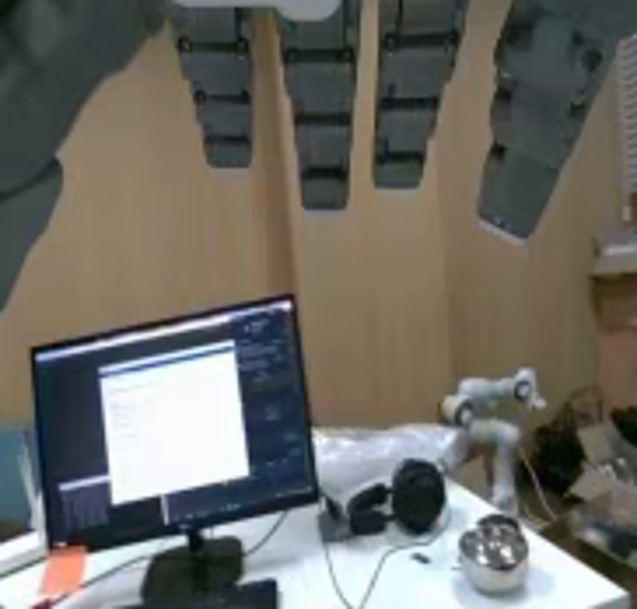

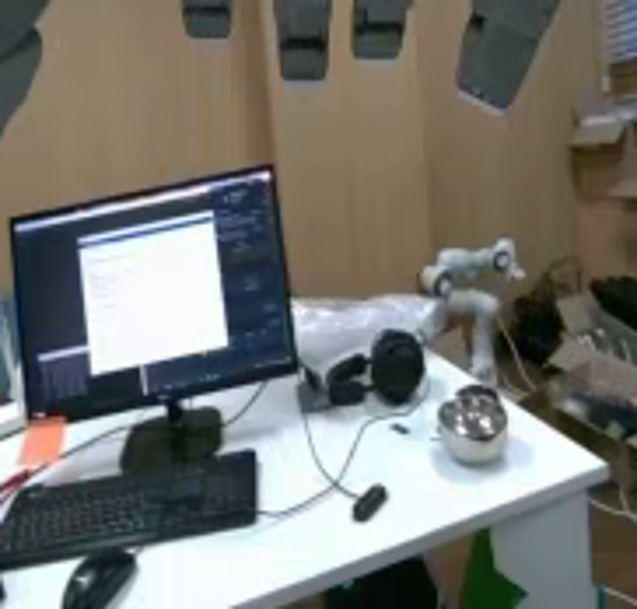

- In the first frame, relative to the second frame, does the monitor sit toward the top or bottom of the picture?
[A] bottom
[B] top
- A
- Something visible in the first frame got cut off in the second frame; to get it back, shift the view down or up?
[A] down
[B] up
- B
